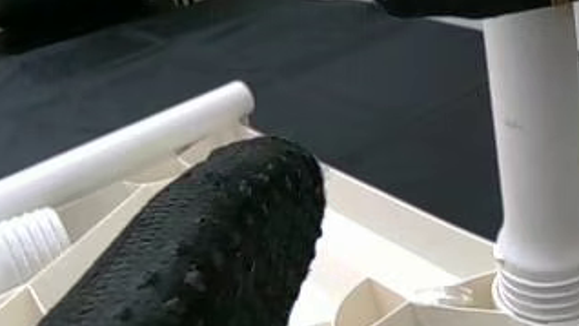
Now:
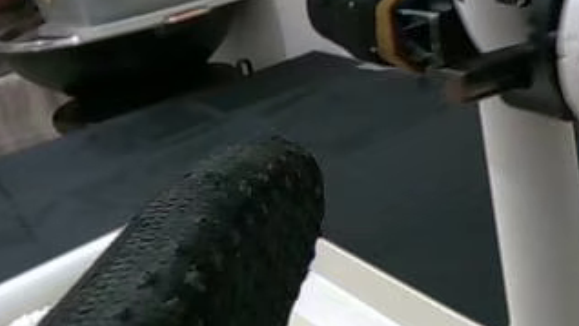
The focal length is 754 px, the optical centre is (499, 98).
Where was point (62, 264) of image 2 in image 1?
[19, 179]
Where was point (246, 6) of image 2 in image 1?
out of view
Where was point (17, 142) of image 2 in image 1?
out of view
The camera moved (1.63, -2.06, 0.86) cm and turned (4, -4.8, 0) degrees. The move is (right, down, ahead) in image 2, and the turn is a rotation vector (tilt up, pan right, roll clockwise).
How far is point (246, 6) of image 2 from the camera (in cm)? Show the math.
Same point in image 1: out of view, so can't triangulate
Estimated depth ≈ 115.5 cm
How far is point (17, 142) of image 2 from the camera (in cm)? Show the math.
Same point in image 1: out of view, so can't triangulate
Estimated depth ≈ 122.5 cm
